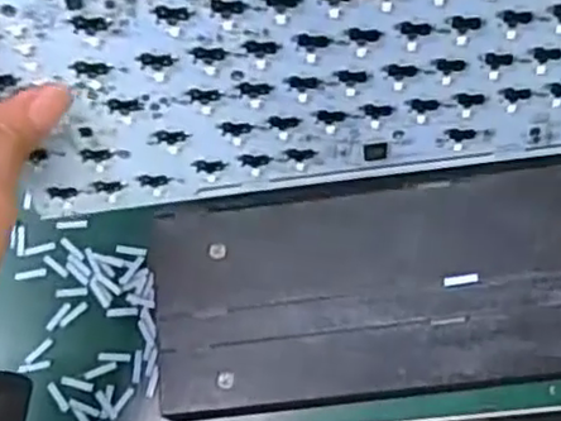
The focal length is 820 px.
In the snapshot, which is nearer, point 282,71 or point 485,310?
point 282,71

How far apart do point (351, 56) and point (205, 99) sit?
0.193 ft

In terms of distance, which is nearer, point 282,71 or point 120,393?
point 282,71

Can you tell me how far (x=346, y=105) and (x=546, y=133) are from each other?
0.090 meters

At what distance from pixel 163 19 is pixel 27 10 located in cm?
4.5

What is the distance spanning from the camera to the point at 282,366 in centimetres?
35.4

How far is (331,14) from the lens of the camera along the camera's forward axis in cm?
29.5

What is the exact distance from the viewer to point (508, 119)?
33.9cm

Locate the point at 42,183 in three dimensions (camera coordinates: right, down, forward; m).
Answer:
(-0.098, -0.011, 0.345)

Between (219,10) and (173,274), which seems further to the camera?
(173,274)

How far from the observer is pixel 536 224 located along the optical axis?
1.194 ft

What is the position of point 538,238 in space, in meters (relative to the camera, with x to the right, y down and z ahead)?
(0.116, 0.012, 0.361)

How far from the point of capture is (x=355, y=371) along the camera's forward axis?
349mm

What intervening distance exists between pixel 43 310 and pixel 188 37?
0.521 ft

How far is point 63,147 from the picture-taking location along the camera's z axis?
0.332 m

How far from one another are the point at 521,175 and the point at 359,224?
3.07 inches

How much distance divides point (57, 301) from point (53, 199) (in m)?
0.057

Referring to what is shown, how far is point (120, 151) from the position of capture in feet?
1.109

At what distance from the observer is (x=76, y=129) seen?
0.327 meters

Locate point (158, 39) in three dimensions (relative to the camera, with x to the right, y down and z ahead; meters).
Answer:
(-0.043, -0.061, 0.297)

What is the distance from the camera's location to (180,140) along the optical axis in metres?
0.336
